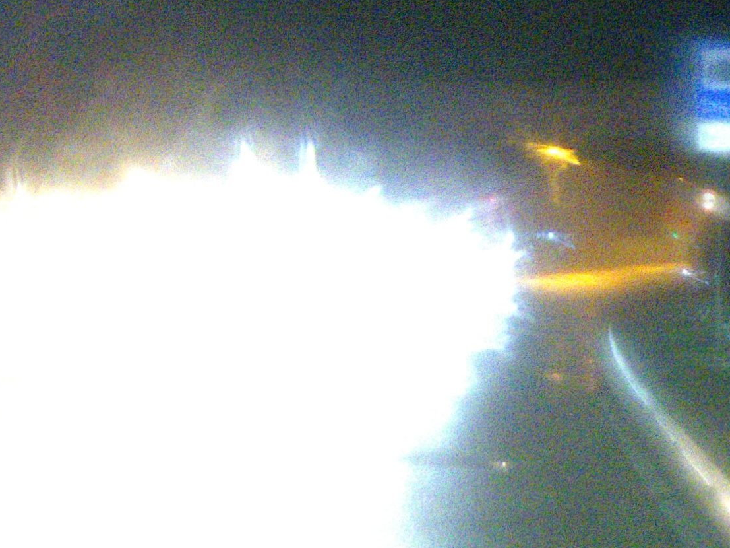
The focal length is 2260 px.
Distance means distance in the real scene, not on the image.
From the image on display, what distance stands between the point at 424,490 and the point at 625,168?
12639 millimetres

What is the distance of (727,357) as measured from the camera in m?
25.1

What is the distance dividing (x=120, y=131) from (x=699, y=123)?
5146 cm

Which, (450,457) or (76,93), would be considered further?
(76,93)

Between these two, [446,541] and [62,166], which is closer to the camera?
[446,541]

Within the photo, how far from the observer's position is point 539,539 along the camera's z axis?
466 inches

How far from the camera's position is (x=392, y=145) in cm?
7717

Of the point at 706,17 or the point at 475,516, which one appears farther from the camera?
the point at 706,17

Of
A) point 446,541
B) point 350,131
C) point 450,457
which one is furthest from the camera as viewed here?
point 350,131

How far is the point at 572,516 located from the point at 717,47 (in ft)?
45.6

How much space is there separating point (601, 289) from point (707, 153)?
6.42 feet

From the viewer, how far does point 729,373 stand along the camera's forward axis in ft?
83.8

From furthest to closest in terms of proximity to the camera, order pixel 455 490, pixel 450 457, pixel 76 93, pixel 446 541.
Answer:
pixel 76 93 > pixel 450 457 > pixel 455 490 > pixel 446 541

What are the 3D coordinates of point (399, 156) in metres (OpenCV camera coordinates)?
(1.20, -3.96, 77.12)

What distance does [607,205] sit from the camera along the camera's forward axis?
2565 cm

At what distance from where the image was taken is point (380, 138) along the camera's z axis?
77073 mm

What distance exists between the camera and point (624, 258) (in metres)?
25.7

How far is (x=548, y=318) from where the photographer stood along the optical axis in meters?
25.9

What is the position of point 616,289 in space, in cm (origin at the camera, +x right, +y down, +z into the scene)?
(287, 18, 2580)

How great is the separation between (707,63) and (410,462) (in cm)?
1170

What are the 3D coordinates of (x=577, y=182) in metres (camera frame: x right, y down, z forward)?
(2.43, -1.04, 25.76)

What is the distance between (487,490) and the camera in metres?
13.6

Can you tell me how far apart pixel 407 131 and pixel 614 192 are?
173 ft
